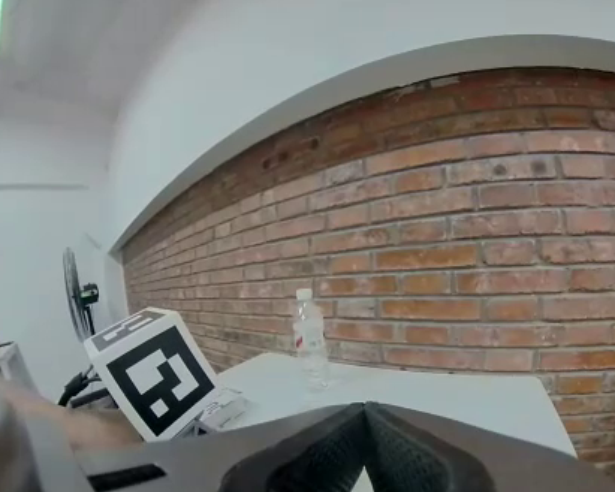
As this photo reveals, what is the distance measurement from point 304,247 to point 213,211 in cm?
51.8

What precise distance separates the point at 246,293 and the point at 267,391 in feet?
1.33

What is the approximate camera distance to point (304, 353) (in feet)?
1.44

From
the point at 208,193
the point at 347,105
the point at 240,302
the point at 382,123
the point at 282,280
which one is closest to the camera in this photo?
the point at 382,123

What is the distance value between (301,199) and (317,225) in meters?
0.10

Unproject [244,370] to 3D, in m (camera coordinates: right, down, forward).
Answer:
(-0.201, 0.356, 0.615)

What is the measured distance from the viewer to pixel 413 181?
18.80 inches

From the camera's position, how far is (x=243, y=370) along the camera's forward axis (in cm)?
61.7

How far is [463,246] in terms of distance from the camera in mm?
401

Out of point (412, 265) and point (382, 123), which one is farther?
point (382, 123)

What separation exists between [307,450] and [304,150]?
28.06 inches

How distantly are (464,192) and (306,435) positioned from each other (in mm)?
510

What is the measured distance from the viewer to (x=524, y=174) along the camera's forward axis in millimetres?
330

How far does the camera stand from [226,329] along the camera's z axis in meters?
0.91

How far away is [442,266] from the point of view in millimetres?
425

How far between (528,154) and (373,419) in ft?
1.83

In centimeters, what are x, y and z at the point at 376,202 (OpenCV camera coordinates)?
(16.1, -10.8, 53.1)

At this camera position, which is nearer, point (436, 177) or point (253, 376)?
point (436, 177)

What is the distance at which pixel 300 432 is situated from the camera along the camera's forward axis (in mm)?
68

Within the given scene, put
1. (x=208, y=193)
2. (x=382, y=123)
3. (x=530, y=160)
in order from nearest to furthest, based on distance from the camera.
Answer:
(x=530, y=160) < (x=382, y=123) < (x=208, y=193)

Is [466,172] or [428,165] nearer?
[466,172]

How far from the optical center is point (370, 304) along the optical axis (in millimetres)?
526

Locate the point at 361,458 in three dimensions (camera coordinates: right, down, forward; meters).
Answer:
(0.021, 0.101, 0.077)
